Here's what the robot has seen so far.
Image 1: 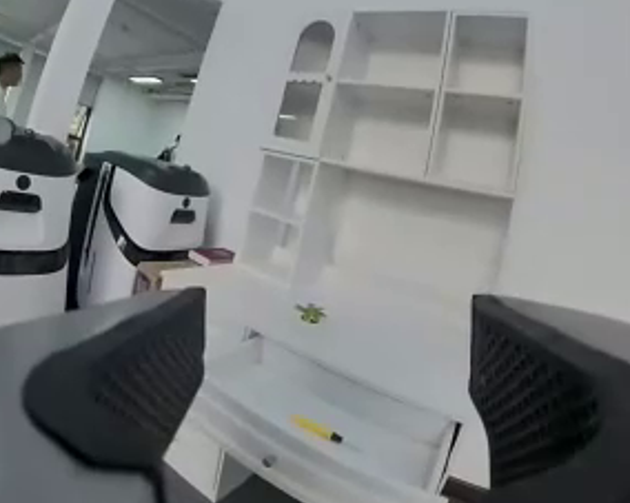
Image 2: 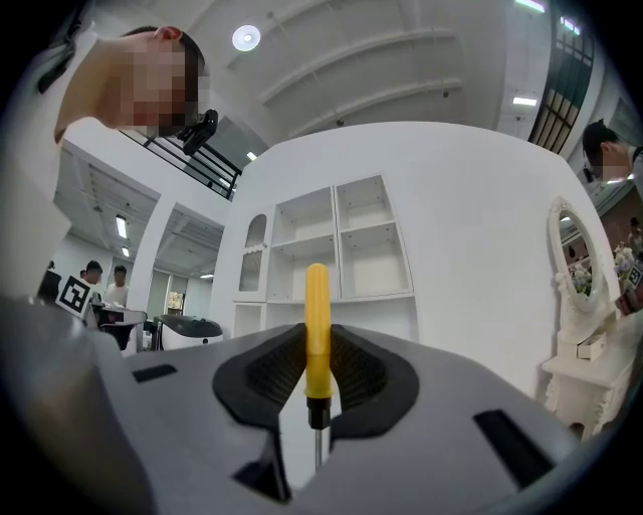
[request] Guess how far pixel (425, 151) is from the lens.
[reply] 0.88 m
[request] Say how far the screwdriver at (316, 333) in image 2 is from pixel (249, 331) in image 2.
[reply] 1.02 m
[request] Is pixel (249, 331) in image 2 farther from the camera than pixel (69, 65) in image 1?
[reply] No
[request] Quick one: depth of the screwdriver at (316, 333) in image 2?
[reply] 0.11 m
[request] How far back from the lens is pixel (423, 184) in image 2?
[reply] 0.82 m
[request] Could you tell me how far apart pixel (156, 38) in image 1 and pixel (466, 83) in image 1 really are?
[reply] 4.09 m
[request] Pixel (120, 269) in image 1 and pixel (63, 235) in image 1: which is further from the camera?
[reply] Pixel (120, 269) in image 1
